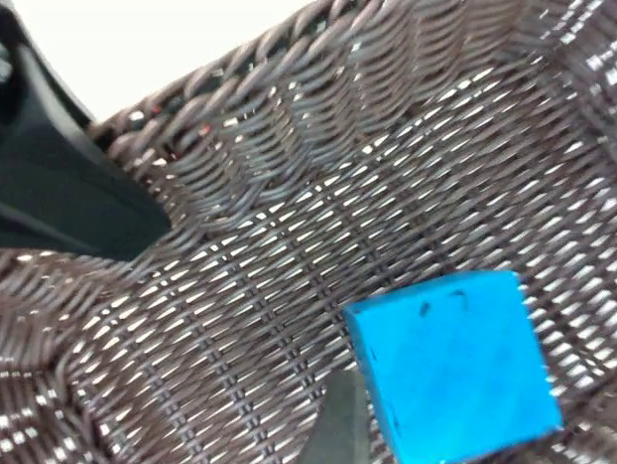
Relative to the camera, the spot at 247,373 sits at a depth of 26.2 cm.
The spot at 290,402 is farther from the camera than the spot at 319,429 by 16.7 cm.
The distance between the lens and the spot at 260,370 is 26.2 cm.
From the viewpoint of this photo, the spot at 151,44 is 37.4 cm away.
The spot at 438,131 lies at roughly 28.2 cm from the camera.
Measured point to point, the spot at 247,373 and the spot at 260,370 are 0.6 cm apart.
